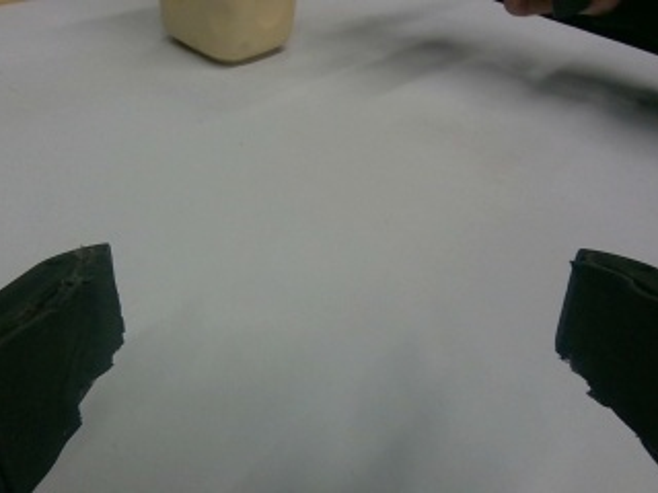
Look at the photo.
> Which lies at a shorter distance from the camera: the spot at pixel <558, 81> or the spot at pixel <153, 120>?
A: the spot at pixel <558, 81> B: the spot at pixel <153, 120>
B
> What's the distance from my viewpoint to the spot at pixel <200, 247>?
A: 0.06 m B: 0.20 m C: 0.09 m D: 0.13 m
B
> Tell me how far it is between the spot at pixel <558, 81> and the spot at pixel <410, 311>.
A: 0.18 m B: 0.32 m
B
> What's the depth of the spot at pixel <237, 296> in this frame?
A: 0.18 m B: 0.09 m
A
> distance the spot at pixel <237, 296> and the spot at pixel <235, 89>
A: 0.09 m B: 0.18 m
B
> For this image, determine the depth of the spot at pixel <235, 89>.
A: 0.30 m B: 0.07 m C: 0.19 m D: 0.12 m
A
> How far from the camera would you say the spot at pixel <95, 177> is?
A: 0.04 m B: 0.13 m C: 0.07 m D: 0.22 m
D
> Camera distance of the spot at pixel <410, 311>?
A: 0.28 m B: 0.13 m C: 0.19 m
C
